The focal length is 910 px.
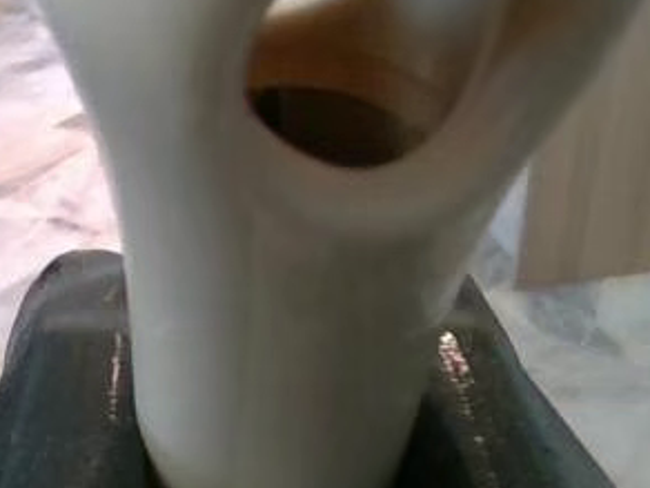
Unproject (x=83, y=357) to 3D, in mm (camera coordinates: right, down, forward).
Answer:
(-19, 9, 69)

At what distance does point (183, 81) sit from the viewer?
0.061 meters

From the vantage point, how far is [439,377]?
7.1cm

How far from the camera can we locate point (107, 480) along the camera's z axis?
0.203ft

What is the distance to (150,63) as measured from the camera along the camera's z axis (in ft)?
0.199

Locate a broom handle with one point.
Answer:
(317,152)

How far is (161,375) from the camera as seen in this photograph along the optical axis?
60mm

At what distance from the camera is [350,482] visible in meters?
0.066

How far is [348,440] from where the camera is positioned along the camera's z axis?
0.063m

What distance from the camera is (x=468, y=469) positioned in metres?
0.065

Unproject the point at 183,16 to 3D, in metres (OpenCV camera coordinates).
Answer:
(-0.009, -0.015, 0.058)
